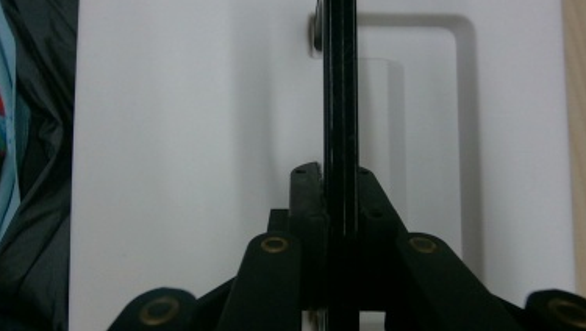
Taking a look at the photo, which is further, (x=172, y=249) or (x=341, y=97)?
(x=172, y=249)

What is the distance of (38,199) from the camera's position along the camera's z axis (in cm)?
29.0

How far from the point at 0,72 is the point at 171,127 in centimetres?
22.4

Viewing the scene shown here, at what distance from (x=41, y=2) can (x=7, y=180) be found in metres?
0.155

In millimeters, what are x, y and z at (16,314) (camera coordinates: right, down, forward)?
(-235, 127, 291)

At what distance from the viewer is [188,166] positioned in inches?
6.59

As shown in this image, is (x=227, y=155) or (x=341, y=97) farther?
(x=227, y=155)

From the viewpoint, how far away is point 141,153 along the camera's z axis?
16.7cm

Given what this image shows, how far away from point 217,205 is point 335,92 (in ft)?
0.339

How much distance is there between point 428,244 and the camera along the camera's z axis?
0.075 meters

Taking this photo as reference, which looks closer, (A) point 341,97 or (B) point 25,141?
(A) point 341,97

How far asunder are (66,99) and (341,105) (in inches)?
12.03

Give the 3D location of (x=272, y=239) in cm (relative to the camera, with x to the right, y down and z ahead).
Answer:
(-0.5, 1.7, 7.7)

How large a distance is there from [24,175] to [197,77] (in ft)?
0.737

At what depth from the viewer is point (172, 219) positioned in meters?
0.167

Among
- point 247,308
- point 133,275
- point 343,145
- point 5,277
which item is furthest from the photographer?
point 5,277

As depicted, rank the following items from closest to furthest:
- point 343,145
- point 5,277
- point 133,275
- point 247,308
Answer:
point 247,308 < point 343,145 < point 133,275 < point 5,277

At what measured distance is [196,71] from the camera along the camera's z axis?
0.551 feet

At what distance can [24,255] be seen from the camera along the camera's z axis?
11.44 inches

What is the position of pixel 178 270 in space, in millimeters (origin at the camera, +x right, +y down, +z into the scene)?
(-55, 51, 166)

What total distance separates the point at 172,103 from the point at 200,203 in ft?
0.167

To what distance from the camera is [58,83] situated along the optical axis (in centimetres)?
29.8

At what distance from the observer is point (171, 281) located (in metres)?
0.165
